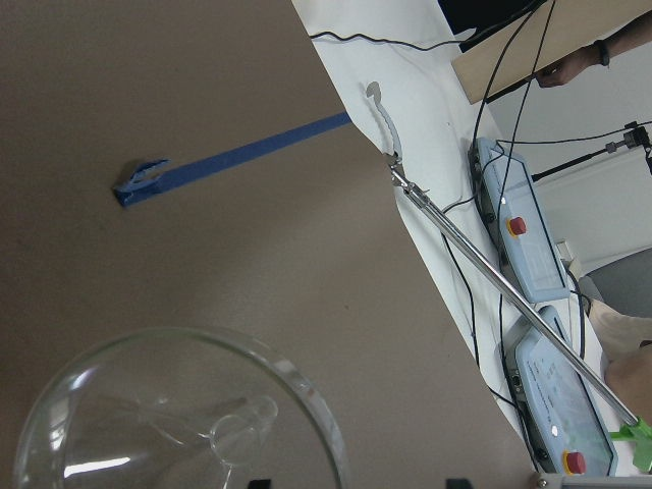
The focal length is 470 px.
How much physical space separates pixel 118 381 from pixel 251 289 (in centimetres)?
8.7

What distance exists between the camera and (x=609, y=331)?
51.56 inches

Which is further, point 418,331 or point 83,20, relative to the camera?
point 418,331

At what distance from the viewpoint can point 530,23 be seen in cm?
83.1

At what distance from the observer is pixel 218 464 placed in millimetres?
222

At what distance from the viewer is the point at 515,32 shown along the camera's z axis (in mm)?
842

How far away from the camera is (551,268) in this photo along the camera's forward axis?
867 millimetres

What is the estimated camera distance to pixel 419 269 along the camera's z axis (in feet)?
1.312

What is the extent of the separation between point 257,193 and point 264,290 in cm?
6.3

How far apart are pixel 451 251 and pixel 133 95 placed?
0.514 metres

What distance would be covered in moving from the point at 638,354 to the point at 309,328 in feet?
3.321

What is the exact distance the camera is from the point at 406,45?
2.590 feet

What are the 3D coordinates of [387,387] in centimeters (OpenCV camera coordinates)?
(4.3, 9.7, 32.6)

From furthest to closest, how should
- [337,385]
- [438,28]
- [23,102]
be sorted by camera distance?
[438,28] → [337,385] → [23,102]

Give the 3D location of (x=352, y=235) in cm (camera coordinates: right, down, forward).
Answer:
(2.0, -0.8, 35.1)

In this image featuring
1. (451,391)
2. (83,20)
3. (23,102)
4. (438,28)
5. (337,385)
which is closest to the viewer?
(23,102)

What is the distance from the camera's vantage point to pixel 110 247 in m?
0.218

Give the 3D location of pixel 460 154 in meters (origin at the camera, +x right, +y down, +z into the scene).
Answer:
(0.232, -0.158, 0.813)

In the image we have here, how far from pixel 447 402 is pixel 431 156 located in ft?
1.476

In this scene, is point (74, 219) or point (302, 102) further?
point (302, 102)

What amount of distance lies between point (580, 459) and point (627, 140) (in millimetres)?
670

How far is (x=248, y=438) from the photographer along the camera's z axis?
236 mm

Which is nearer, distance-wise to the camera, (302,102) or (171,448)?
(171,448)
